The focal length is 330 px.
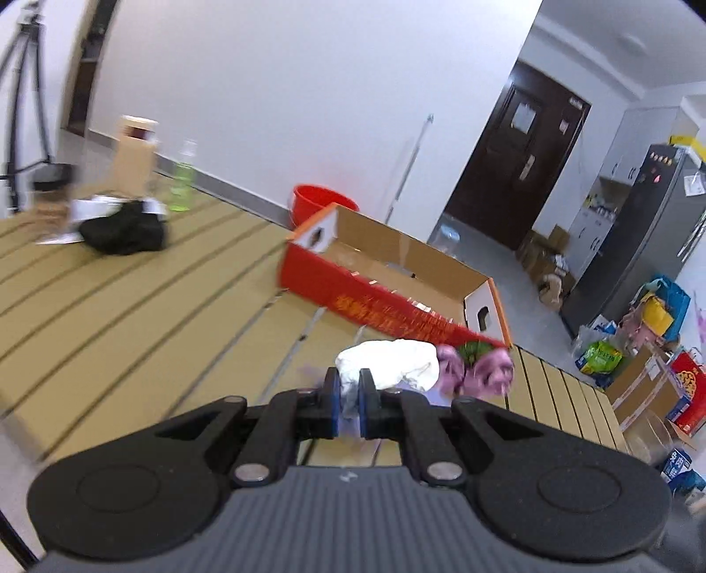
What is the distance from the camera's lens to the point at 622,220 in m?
1.927

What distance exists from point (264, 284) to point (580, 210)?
402.0 cm

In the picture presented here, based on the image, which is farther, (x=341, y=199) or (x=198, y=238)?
(x=341, y=199)

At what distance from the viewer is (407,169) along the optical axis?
1493 millimetres

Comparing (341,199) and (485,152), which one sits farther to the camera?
(485,152)

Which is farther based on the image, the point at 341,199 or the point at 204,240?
the point at 341,199

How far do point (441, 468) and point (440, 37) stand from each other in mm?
1700

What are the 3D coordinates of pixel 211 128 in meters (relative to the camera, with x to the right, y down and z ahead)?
(-0.814, -0.985, 1.641)

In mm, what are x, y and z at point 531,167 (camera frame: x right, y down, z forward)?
(2092, -1468, 3161)

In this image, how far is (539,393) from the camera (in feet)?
1.529

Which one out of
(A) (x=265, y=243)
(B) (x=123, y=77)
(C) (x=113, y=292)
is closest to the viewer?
(C) (x=113, y=292)

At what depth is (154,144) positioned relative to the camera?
0.459 metres

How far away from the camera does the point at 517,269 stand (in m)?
3.138

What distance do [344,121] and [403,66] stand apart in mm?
409

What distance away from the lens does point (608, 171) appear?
2639mm

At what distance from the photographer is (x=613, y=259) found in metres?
1.917

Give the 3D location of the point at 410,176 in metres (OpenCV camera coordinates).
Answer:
(0.296, -0.577, 1.506)

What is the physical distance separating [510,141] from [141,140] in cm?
375.4

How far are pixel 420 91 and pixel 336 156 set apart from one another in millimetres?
530

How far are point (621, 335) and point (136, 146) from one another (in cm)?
261.3

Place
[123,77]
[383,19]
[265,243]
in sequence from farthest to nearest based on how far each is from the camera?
[123,77], [383,19], [265,243]

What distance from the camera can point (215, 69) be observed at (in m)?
1.471

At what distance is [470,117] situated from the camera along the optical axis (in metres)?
1.299
